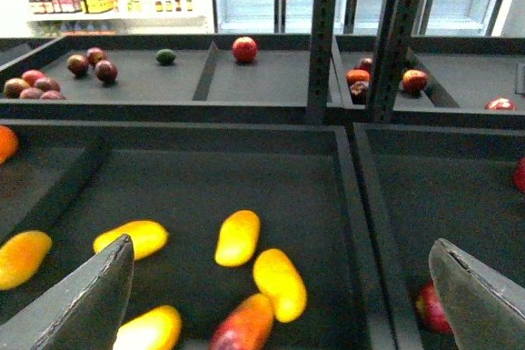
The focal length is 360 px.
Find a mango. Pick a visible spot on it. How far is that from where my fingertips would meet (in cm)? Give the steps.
Where the fingertips would meet: pixel (280, 250), depth: about 10.0 cm
Mango: pixel (18, 259), depth: about 56.0 cm
Ahead = object depth - fingertip depth = 56.0 - 10.0 = 46.0 cm
Right of the fingertips: about -37.2 cm
Down from the fingertips: about 11.9 cm
Straight-line distance = sqrt(ahead^2 + right^2 + down^2) = sqrt(46.0^2 + (-37.2)^2 + 11.9^2) = 60.3 cm
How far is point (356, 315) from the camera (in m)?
0.507
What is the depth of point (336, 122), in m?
0.901
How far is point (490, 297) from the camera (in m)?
0.077
